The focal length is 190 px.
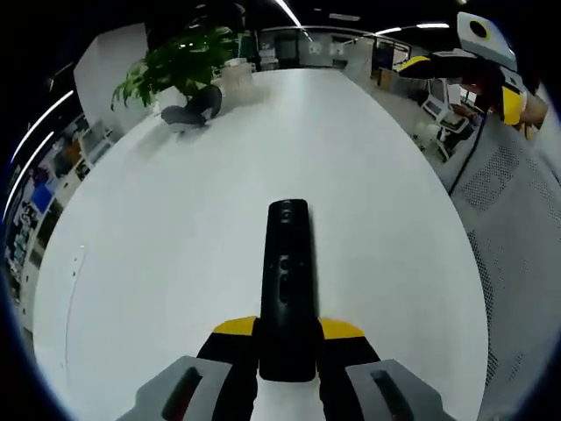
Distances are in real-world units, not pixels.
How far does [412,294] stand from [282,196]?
16.9cm

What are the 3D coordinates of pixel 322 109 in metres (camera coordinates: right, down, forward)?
(0.075, -0.271, 0.371)

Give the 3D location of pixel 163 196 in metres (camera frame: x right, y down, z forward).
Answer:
(-0.189, -0.042, 0.228)

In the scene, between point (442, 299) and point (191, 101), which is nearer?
point (442, 299)

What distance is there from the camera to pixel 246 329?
0.283ft

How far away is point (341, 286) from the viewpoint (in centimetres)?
14.6

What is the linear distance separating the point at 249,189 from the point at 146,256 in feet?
0.51

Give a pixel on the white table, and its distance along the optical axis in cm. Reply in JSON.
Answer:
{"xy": [175, 228], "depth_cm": 19.2}

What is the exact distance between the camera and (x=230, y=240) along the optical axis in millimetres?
179

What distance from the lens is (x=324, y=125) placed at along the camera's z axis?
312 mm

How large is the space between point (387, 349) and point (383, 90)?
16.278 feet

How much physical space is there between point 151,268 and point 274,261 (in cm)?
15.0

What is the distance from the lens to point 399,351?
0.11m

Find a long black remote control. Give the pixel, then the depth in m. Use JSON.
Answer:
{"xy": [288, 281], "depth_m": 0.123}

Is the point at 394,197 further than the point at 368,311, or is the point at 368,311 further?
the point at 394,197

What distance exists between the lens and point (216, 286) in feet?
0.50

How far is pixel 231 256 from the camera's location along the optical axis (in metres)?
0.17

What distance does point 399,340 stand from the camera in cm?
11.2

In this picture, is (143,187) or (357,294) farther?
(143,187)
